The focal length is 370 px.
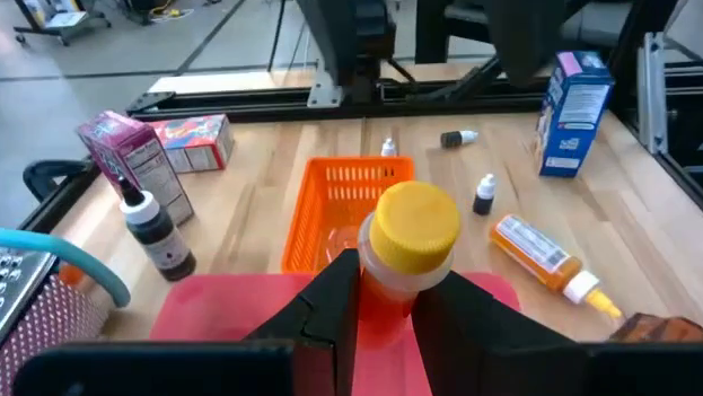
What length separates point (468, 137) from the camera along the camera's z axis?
48.7 cm

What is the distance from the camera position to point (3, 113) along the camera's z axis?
8.358 ft

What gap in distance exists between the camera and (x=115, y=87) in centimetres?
273.9

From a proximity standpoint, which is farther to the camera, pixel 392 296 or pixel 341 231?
pixel 341 231

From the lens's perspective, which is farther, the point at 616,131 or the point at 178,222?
the point at 616,131

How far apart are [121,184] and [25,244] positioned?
0.073 metres

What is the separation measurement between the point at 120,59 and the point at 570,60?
12.072ft

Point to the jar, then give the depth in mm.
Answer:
(405, 249), 64 mm

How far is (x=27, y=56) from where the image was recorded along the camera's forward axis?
3.261 meters

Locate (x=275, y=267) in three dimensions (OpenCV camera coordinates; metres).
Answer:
(-0.076, 0.070, 0.364)

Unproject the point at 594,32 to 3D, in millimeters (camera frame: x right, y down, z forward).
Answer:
(390, -267, 586)

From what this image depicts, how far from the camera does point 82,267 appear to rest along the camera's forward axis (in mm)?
270

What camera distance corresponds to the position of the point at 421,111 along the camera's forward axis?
0.550 m

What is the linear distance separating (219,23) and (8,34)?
2.100 meters

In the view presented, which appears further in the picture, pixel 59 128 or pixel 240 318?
pixel 59 128

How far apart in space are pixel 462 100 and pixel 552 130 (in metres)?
0.169

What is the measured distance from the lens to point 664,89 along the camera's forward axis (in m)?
0.467

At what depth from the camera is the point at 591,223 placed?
378mm
